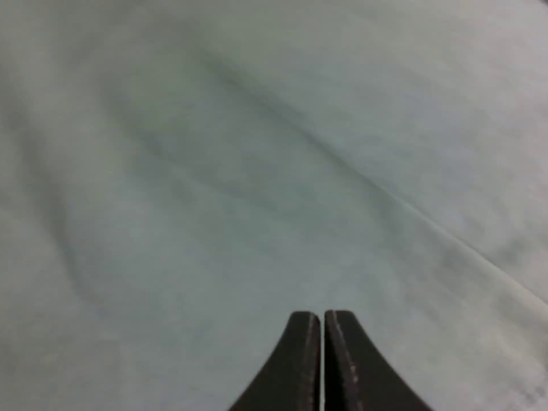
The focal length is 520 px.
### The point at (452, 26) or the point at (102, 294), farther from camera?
point at (452, 26)

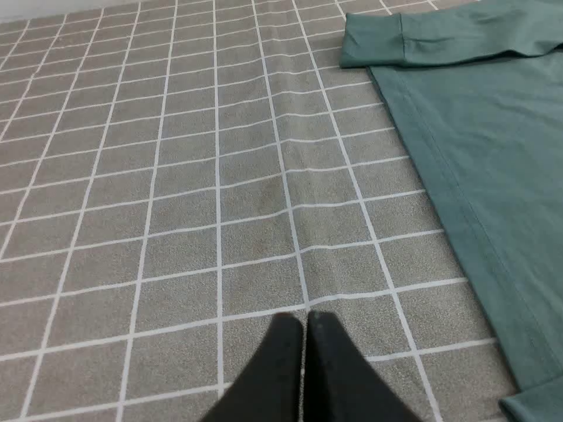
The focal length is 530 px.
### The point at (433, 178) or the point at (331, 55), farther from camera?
point at (331, 55)

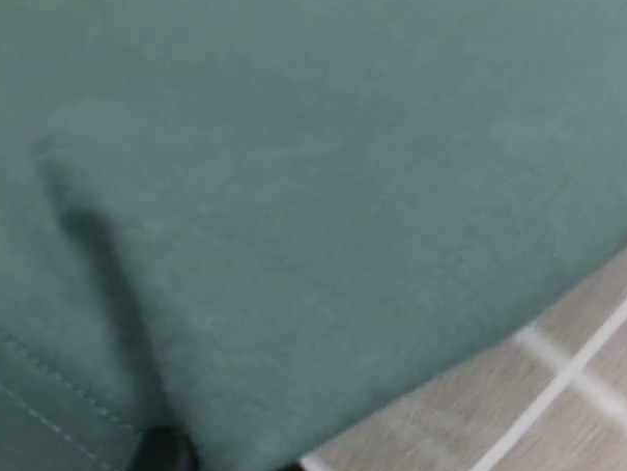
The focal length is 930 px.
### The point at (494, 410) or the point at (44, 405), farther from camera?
point at (494, 410)

